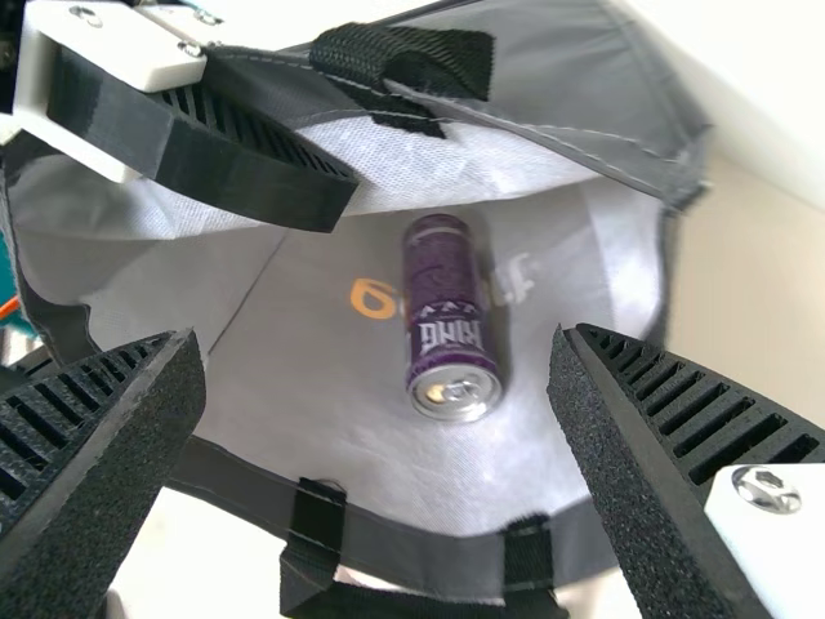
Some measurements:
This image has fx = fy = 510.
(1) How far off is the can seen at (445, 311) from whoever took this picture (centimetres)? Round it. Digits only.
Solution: 31
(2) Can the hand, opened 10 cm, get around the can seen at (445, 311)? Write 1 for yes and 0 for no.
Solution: 1
